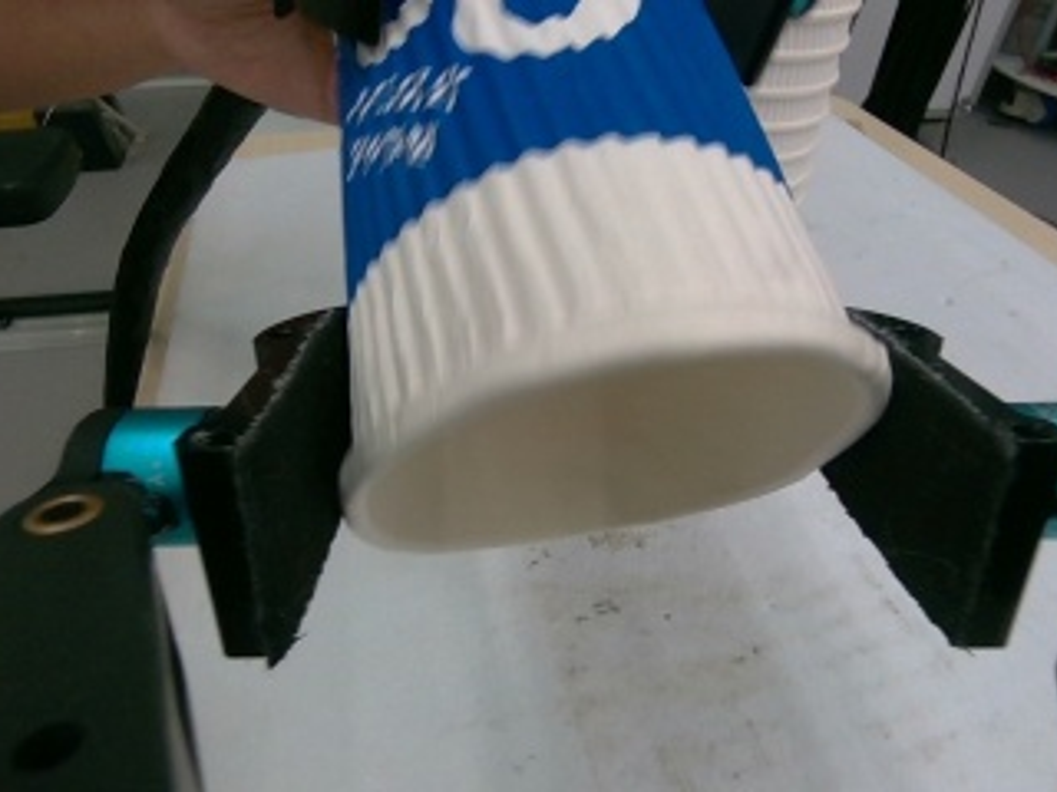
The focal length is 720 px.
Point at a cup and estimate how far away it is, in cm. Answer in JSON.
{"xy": [592, 282], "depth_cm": 7.3}
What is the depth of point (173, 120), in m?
2.205
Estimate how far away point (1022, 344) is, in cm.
36.8
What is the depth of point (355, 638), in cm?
23.8
